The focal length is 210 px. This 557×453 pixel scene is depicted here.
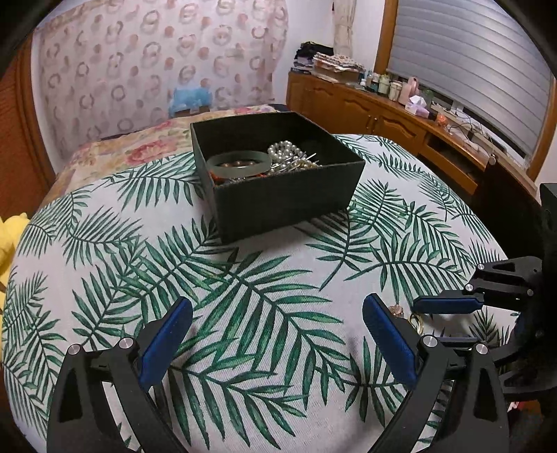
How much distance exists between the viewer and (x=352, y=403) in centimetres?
9.7

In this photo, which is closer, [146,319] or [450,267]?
[146,319]

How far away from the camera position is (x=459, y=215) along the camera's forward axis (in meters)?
0.236

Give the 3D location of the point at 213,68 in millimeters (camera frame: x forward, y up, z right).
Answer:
(1399, 1491, -575)

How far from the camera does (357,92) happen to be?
3.858ft

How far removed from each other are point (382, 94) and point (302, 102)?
2.525 ft

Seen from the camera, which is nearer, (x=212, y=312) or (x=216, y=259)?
(x=212, y=312)

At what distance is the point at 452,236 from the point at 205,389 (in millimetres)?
295

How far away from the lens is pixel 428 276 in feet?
0.533

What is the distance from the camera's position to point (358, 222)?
197mm

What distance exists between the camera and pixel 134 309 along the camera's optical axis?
12.1 cm

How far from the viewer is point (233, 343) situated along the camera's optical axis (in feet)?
0.389

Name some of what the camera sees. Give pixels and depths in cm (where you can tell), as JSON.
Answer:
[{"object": "palm-leaf tablecloth", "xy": [265, 279], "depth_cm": 15.0}, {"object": "pearl strand", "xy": [289, 152]}, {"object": "black box", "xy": [279, 174], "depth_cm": 13.4}, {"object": "green jade-like bangle", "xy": [238, 164]}]

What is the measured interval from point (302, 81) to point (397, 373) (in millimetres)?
2166

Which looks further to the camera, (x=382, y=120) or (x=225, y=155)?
(x=382, y=120)

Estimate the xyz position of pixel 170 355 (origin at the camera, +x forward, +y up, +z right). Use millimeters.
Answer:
(79, -55, -50)

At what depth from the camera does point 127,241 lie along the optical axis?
156mm
